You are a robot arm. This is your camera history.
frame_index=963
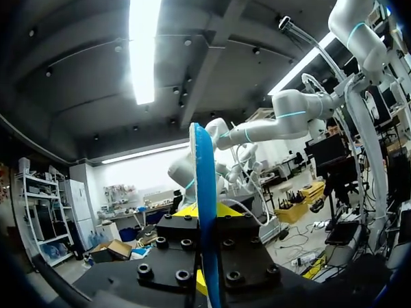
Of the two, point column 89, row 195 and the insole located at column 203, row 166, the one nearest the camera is the insole located at column 203, row 166.
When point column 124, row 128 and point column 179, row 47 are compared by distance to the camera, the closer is point column 179, row 47.
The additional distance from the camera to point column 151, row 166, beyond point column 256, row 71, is 1.30 meters.
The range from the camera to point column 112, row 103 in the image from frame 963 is 2.86 meters.
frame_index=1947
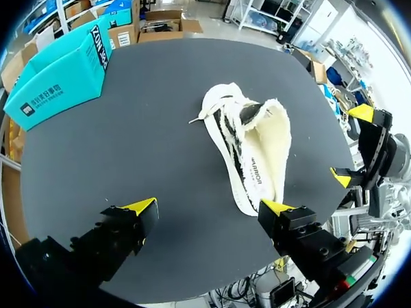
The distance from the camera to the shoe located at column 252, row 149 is 0.26 meters.
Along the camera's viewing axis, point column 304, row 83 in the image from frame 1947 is 0.44 meters out.
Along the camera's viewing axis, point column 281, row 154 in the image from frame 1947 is 0.20 meters out.
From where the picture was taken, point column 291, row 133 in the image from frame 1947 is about 0.32 meters away.
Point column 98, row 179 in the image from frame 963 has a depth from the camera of 3.93 meters.
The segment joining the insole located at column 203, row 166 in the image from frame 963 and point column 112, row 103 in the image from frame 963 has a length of 3.81 meters.
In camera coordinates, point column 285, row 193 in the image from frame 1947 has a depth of 0.27 meters.
